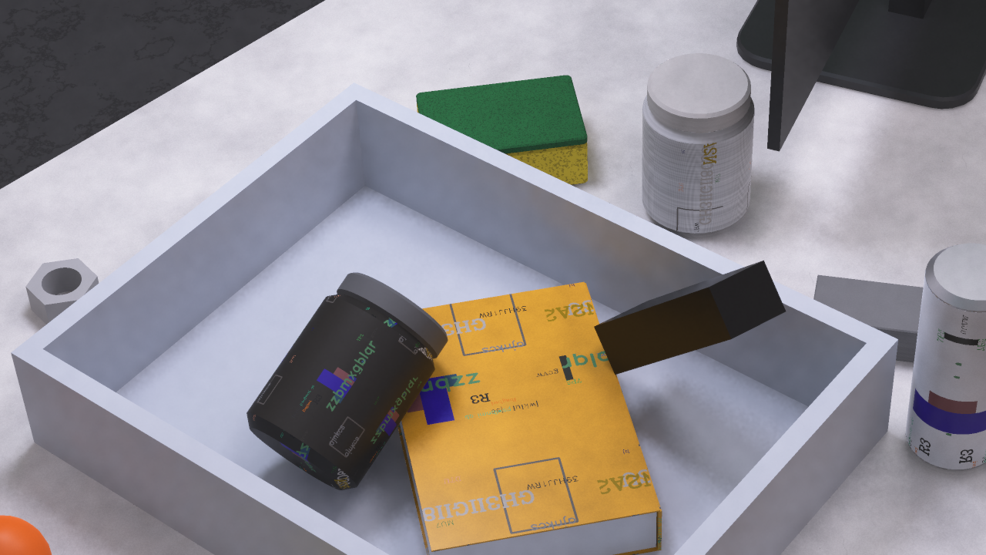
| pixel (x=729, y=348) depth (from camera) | 1.35 metres. |
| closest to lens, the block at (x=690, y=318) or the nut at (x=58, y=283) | The block. |
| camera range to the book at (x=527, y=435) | 1.28 metres. |
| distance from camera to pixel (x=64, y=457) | 1.33 metres. |
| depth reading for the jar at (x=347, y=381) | 1.25 metres. |
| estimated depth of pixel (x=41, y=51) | 2.90 metres. |
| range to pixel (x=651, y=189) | 1.44 metres. |
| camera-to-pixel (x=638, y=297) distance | 1.38 metres. |
